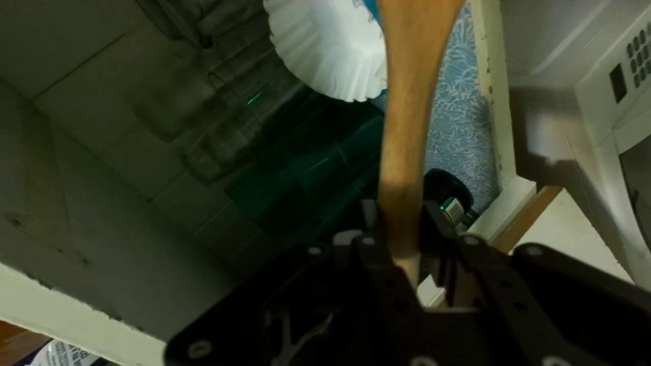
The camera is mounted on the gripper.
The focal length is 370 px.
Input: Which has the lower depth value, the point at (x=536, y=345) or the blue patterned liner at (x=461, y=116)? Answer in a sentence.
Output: Comparing the point at (x=536, y=345) and the blue patterned liner at (x=461, y=116), the smaller distance from the camera belongs to the point at (x=536, y=345).
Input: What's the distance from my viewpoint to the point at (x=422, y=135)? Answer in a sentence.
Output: In this image, the depth of the point at (x=422, y=135) is roughly 149 mm.
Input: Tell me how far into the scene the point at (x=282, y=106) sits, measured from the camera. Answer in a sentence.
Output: The distance from the camera to the point at (x=282, y=106) comes out to 435 mm.
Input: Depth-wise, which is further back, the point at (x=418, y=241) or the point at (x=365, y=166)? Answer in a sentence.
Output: Measured from the camera, the farther of the point at (x=418, y=241) and the point at (x=365, y=166) is the point at (x=365, y=166).
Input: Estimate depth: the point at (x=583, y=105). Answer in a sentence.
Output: The point at (x=583, y=105) is at a depth of 378 mm.
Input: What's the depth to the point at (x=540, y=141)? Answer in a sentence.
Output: The distance from the camera to the point at (x=540, y=141) comes out to 446 mm.
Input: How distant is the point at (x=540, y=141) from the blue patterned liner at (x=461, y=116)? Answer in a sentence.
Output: The blue patterned liner at (x=461, y=116) and the point at (x=540, y=141) sit about 162 mm from each other.
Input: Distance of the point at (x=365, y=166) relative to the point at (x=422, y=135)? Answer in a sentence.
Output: The distance of the point at (x=422, y=135) from the point at (x=365, y=166) is about 308 mm.
